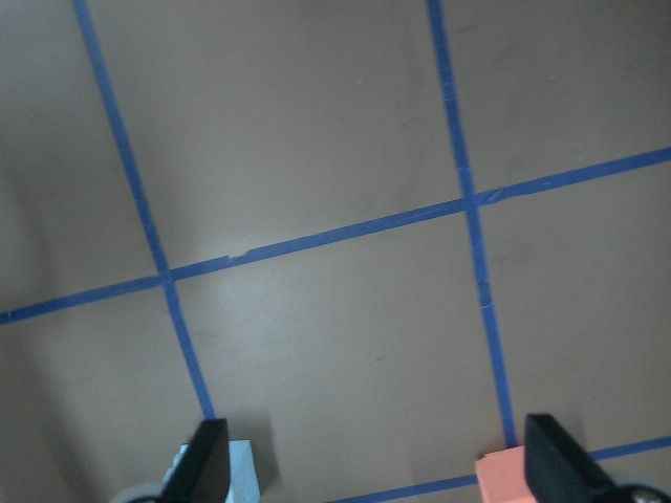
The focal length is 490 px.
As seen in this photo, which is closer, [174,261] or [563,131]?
[563,131]

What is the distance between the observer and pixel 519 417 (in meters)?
0.409

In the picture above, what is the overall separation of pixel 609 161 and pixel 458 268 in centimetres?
13.4

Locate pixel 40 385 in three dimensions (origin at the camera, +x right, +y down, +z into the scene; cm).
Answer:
(-25.8, 11.6, 42.2)

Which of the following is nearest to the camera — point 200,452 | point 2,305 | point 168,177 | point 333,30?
point 200,452

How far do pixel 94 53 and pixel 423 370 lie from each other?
1.148 ft

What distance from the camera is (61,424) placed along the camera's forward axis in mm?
430

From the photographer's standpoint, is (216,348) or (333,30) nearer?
(333,30)

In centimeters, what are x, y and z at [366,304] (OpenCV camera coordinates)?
(2.3, 4.2, 39.1)

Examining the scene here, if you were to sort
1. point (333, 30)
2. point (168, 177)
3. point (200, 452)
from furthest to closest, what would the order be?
point (168, 177)
point (333, 30)
point (200, 452)

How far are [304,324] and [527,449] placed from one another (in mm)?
268

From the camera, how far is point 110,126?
36.7 centimetres

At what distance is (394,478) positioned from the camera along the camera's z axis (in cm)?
42.7

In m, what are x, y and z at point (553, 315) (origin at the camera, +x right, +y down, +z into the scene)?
(0.171, 0.051, 0.387)

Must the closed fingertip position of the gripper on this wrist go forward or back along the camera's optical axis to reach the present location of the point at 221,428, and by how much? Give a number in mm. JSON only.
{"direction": "back", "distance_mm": 21}

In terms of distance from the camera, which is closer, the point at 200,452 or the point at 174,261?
the point at 200,452

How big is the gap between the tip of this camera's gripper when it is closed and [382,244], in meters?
0.229

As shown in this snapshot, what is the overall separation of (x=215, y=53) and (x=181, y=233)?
13.7cm

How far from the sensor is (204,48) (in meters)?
0.351

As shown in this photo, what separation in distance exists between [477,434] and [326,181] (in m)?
0.248

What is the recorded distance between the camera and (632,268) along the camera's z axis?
375 mm

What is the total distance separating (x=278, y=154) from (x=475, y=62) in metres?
0.156

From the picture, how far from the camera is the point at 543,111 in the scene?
0.351 m

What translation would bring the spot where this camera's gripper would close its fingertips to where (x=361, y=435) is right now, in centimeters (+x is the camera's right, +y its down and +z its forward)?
(0.8, 10.0, 25.9)

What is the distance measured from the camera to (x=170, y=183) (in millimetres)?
375

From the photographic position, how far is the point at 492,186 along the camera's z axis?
0.365 meters

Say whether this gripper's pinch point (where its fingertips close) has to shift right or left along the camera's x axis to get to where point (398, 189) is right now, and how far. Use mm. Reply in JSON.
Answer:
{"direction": "right", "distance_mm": 34}
